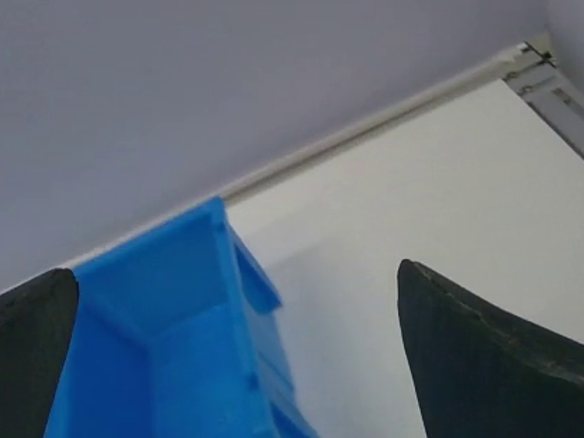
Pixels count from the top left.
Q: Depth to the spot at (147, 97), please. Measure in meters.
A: 0.547 m
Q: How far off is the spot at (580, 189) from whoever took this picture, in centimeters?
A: 45.3 cm
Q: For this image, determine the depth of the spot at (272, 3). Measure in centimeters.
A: 51.3 cm
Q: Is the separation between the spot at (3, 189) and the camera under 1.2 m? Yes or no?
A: Yes
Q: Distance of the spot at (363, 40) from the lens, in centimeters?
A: 56.2 cm
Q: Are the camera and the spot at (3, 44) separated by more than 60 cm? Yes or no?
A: No
